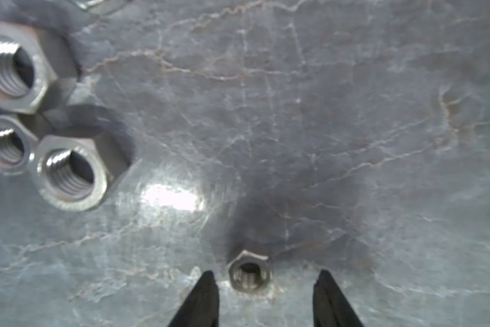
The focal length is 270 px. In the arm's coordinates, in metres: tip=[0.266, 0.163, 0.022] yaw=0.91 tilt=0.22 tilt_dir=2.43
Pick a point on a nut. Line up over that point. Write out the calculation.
Nut: at (17, 58)
Spot straight below the gripper: (264, 267)
Error right in the image ≈ -0.079 m
Error up in the image ≈ 0.074 m
Image right, in the arm's axes = (cos(yaw), sin(yaw)) = (cos(0.91), sin(0.91)) = (0.614, 0.790)
Image up, in the arm's axes = (-sin(yaw), cos(yaw)) = (-0.790, 0.614)
Move = error right × image right + error up × image up = -0.079 × (0.614, 0.790) + 0.074 × (-0.790, 0.614) = (-0.107, -0.017) m
Target = tip + move = (0.266, 0.163) + (-0.107, -0.017) = (0.159, 0.146) m
Length of the move = √((-0.107)² + (-0.017)²) = 0.108 m
Already lined up (within 0.02 m)? 0.108 ≥ 0.02, so no
